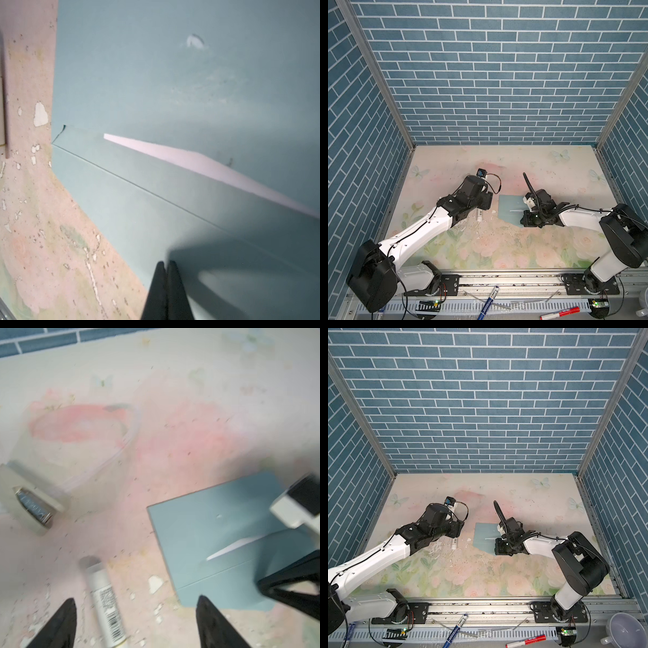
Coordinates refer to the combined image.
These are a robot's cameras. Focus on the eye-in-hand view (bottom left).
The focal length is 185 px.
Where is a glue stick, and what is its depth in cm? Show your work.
Location: (103, 600)
Opposite edges: (94, 605), (115, 599)
Apparent size = √((115 - 94)² + (605 - 599)²) = 22 px
True size ≈ 2.5 cm
Depth = focal length · true size / apparent size = 185 · 2.5 / 22 = 21.0 cm
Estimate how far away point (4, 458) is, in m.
0.29
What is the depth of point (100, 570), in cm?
22.4
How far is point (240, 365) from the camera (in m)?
0.40
